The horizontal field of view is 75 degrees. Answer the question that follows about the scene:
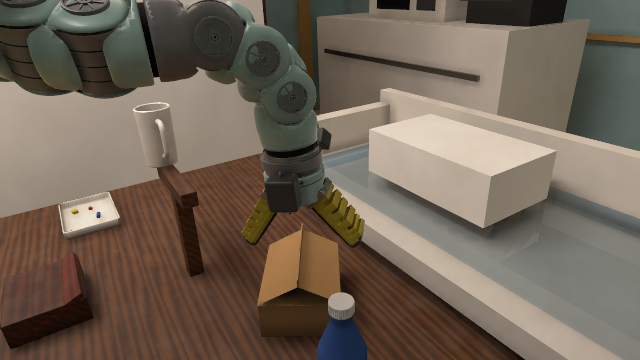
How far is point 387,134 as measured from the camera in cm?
99.2

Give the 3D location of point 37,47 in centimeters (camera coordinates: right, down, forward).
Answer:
(-22.1, -10.4, 33.0)

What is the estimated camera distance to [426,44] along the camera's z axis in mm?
2362

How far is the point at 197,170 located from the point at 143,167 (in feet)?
0.83

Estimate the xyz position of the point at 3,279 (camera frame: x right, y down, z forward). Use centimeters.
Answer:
(-67.6, 21.2, 89.8)

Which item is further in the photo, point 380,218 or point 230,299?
point 380,218

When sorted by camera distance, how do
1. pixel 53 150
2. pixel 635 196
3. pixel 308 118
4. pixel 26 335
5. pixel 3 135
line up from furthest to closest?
pixel 53 150
pixel 3 135
pixel 635 196
pixel 26 335
pixel 308 118

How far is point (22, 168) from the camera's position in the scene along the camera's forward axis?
131.0cm

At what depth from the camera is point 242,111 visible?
5.400 ft

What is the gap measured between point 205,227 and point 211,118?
64.2 cm

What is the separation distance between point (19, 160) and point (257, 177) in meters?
0.73

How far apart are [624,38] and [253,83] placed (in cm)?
289.8

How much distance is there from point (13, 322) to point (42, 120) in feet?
2.62

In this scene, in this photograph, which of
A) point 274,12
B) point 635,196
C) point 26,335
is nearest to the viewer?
point 26,335

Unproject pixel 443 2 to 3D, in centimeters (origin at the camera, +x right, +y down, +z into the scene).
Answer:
(70.0, -100.6, 238.6)

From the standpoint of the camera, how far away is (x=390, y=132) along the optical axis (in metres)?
1.00

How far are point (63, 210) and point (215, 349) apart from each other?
73.6 centimetres

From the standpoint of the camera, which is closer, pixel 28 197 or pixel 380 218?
pixel 380 218

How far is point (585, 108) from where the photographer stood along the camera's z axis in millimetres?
2831

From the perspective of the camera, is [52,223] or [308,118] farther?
[52,223]

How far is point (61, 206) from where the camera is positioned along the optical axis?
3.828 feet

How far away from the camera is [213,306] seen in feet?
2.62

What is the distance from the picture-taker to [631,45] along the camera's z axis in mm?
2519
